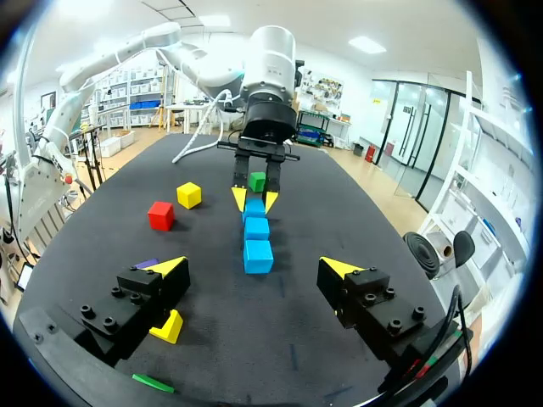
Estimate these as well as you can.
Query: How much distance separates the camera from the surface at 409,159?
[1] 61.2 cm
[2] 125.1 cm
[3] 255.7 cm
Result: 3
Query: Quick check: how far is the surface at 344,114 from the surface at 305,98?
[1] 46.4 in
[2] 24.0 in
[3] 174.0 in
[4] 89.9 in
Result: 1
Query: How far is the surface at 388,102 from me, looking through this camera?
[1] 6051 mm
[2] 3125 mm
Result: 2
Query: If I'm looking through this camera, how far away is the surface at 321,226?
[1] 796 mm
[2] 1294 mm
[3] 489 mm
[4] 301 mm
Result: 4
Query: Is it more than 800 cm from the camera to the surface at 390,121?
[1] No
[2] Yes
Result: 1
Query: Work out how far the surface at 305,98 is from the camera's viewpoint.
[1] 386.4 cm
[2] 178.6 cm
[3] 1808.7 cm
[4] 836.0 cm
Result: 1
